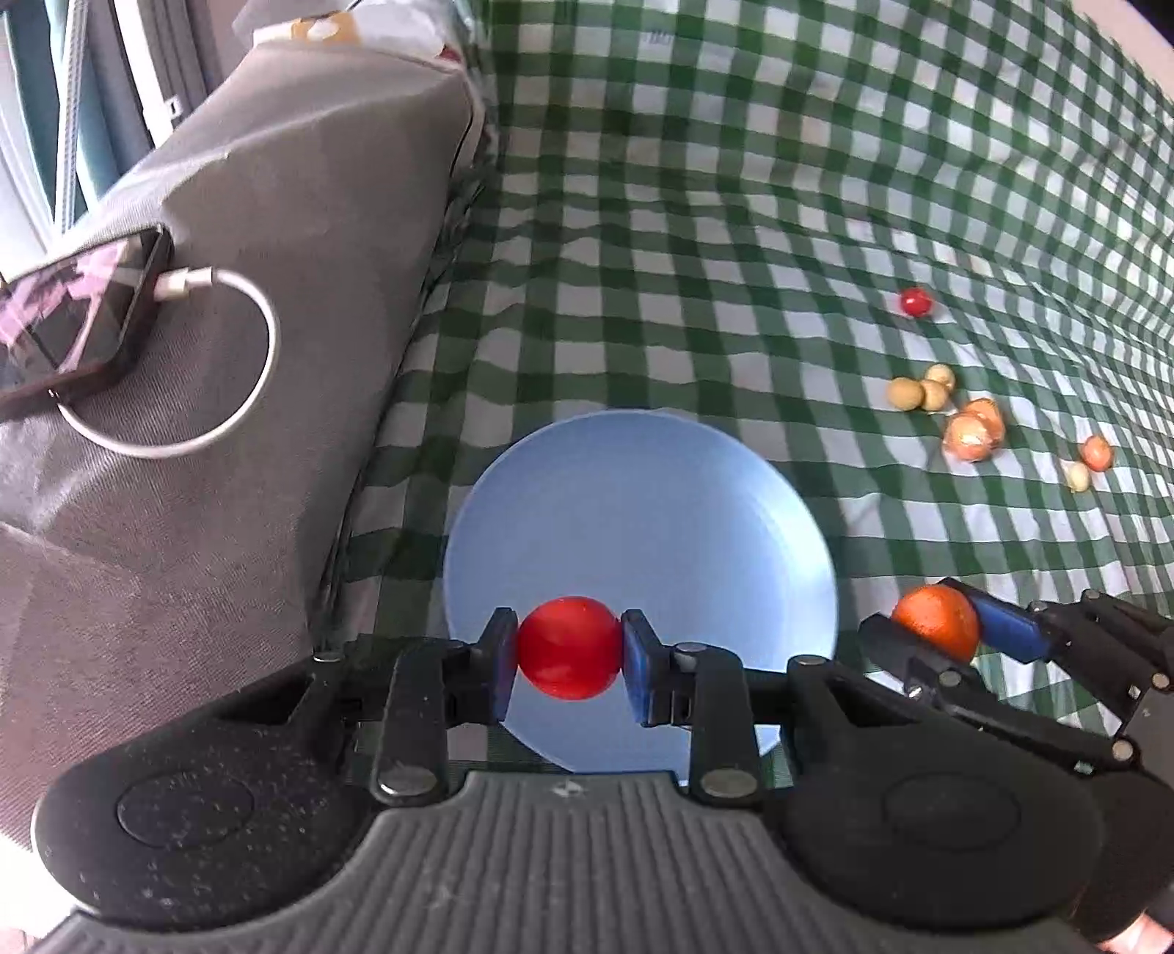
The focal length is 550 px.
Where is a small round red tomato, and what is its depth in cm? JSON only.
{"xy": [569, 643], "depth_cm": 13.0}
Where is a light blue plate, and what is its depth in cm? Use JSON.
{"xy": [650, 511], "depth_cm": 29.2}
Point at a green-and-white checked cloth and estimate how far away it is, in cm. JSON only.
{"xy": [719, 197], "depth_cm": 47.3}
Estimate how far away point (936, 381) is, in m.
0.364
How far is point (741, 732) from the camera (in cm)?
7.1
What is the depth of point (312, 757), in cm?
6.1
